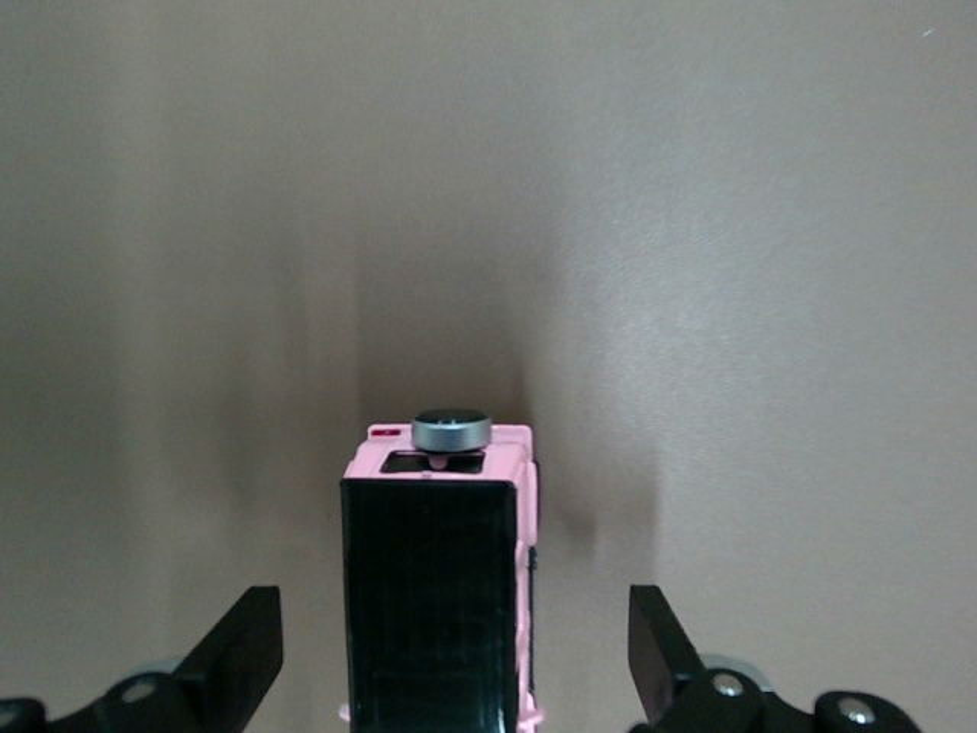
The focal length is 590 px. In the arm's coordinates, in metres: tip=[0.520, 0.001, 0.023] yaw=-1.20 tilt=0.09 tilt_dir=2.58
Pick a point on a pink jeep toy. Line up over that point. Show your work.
Pink jeep toy: pixel (444, 596)
Where the gripper would land: (456, 596)
Error right in the image: about 0.001 m
Error up in the image: about 0.014 m
Image right, in the arm's axes = (cos(yaw), sin(yaw)) = (cos(-1.20), sin(-1.20)) = (0.362, -0.932)
Image up, in the arm's axes = (-sin(yaw), cos(yaw)) = (0.932, 0.362)
Move = error right * image right + error up * image up = 0.001 * (0.362, -0.932) + 0.014 * (0.932, 0.362) = (0.013, 0.004) m
New position = tip + move = (0.520, 0.001) + (0.013, 0.004) = (0.533, 0.005) m
Length of the move = sqrt(0.013^2 + 0.004^2) = 0.014 m
Lined up already (within 0.02 m)? 0.014 < 0.02, so yes
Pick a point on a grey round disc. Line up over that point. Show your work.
Grey round disc: pixel (454, 431)
Where the gripper would land: (456, 596)
Error right in the image: about 0.002 m
Error up in the image: about 0.050 m
Image right, in the arm's axes = (cos(yaw), sin(yaw)) = (cos(-1.20), sin(-1.20)) = (0.362, -0.932)
Image up, in the arm's axes = (-sin(yaw), cos(yaw)) = (0.932, 0.362)
Move = error right * image right + error up * image up = 0.002 * (0.362, -0.932) + 0.050 * (0.932, 0.362) = (0.047, 0.016) m
New position = tip + move = (0.520, 0.001) + (0.047, 0.016) = (0.567, 0.017) m
Length of the move = sqrt(0.047^2 + 0.016^2) = 0.050 m
Lined up already (within 0.02 m)? 0.050 >= 0.02, so no
